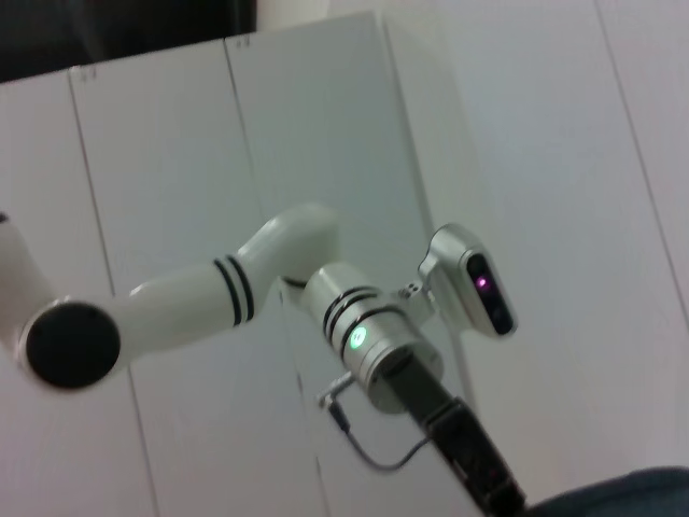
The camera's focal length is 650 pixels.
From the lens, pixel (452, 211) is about 126.7 centimeters away.
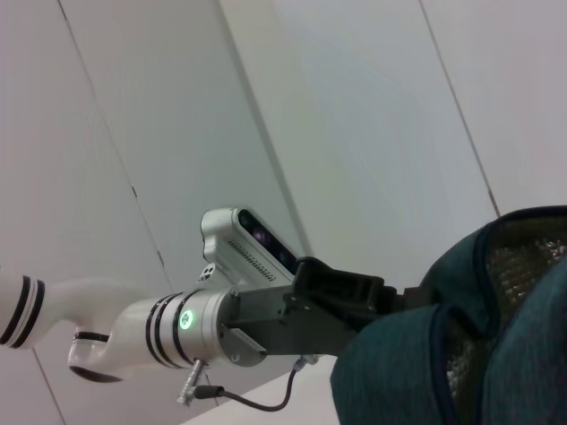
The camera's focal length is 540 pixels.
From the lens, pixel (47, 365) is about 126.7 centimeters away.
